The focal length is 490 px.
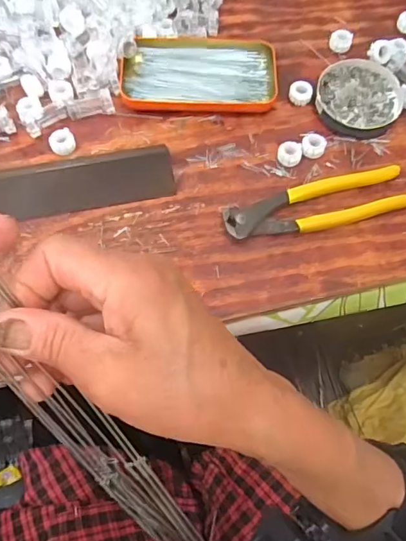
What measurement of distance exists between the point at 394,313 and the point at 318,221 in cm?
82.2

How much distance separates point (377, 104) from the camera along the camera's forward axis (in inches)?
18.75

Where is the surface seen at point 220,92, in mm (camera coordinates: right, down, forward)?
(17, -170, 485)

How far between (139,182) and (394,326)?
894mm

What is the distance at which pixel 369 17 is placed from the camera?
528 mm

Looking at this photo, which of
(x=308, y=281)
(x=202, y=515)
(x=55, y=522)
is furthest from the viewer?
(x=202, y=515)

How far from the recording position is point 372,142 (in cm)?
47.2

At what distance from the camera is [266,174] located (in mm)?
453

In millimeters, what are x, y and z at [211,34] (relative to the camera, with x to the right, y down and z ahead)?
(9, -238, 515)

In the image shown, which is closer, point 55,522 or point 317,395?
point 55,522

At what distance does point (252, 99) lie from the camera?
19.14 inches

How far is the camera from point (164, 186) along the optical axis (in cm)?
44.7

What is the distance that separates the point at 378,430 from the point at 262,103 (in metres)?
0.729

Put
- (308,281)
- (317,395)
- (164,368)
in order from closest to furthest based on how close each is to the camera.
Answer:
1. (164,368)
2. (308,281)
3. (317,395)

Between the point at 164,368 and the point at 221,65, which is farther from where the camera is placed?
the point at 221,65

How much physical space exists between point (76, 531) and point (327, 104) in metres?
0.463

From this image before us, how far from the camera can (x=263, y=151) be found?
463 mm

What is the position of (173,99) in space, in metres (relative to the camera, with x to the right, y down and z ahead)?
(-0.027, -0.162, 0.482)

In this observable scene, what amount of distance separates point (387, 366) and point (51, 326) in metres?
1.005

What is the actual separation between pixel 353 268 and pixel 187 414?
26.1 centimetres

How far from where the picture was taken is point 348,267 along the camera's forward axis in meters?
0.419

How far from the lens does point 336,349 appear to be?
3.723 ft

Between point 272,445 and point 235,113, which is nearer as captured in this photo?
point 272,445
